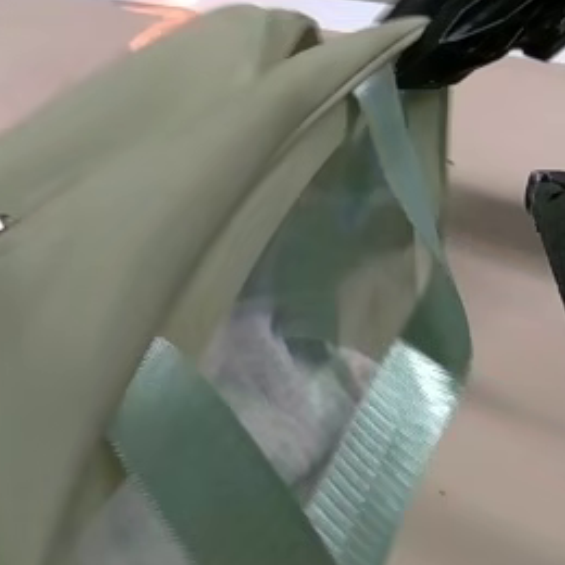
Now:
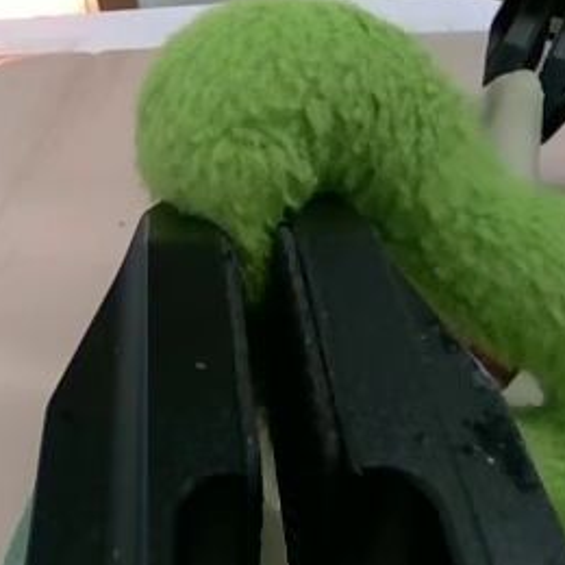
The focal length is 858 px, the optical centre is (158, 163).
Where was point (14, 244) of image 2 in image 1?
hidden
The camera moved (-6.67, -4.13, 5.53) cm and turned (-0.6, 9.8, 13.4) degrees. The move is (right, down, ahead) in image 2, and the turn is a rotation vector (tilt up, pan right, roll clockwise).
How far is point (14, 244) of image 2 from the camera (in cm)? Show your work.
Same point in image 1: hidden, so can't triangulate
Estimated depth ≈ 45.6 cm
